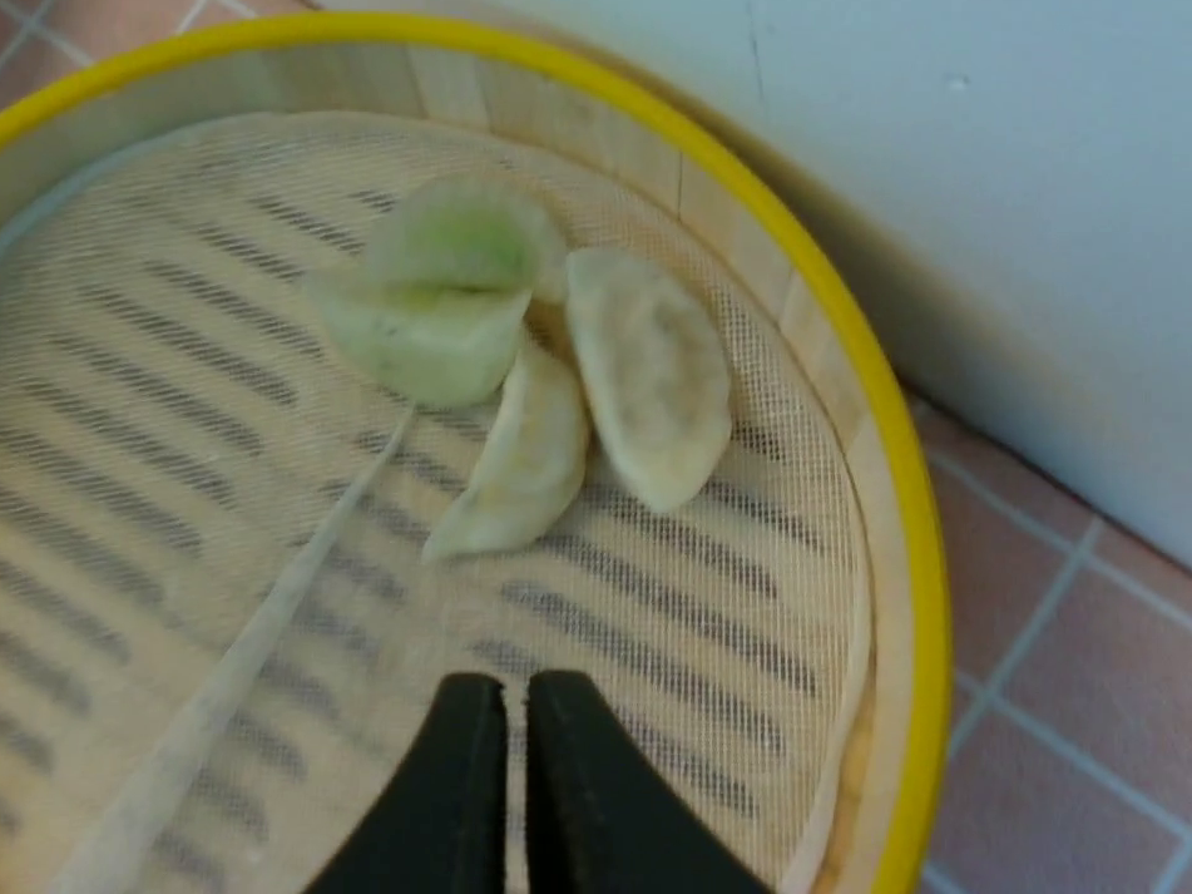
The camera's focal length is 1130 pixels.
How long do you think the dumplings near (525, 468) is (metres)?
0.046 metres
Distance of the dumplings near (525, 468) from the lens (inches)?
9.8 inches
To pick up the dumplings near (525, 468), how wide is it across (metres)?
0.024 metres
